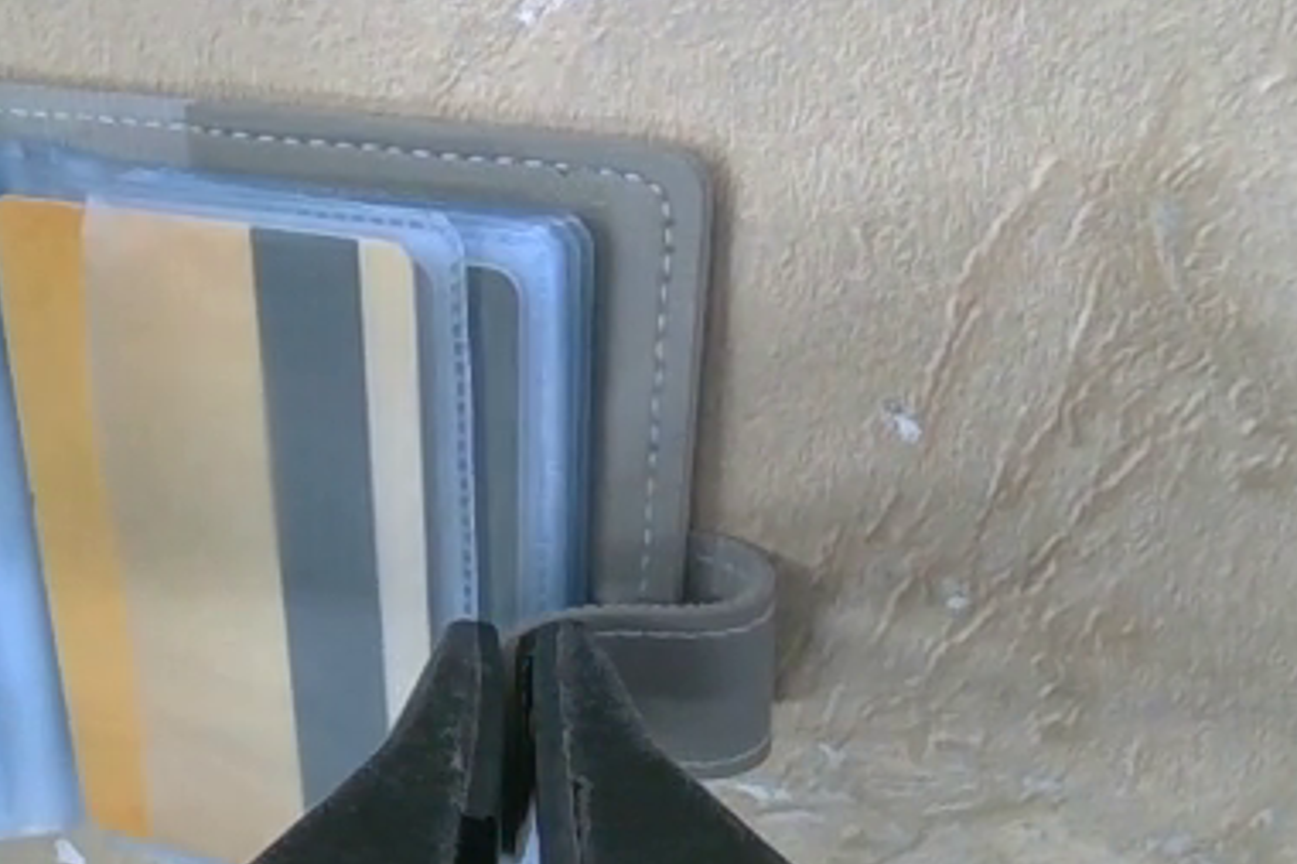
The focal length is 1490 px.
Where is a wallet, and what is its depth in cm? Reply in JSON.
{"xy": [52, 404], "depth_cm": 16.8}
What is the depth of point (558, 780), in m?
0.101
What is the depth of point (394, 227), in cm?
14.5
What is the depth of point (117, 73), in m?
0.164
